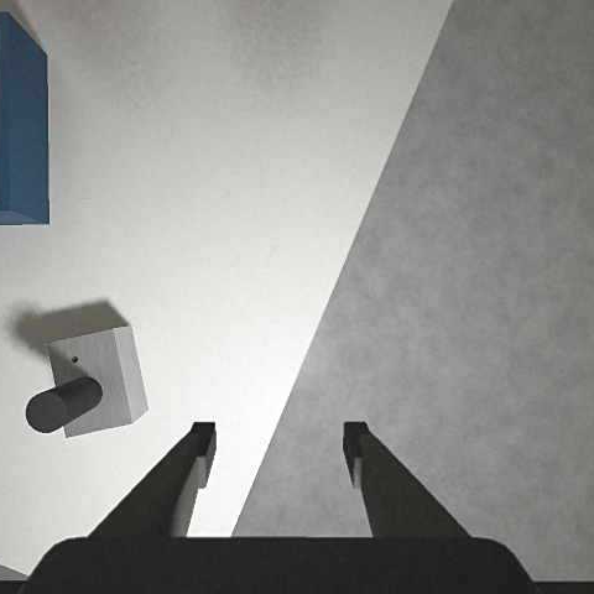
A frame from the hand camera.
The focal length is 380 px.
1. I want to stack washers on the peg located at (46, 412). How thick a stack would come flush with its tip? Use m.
about 0.057 m
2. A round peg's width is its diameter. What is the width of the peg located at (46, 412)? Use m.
about 0.030 m
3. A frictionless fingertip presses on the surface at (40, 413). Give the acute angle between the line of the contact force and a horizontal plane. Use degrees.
about 90°
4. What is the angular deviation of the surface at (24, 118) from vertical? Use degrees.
about 0°
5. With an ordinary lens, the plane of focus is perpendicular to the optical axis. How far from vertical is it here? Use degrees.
about 86°
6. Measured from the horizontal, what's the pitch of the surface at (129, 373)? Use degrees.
about 90°
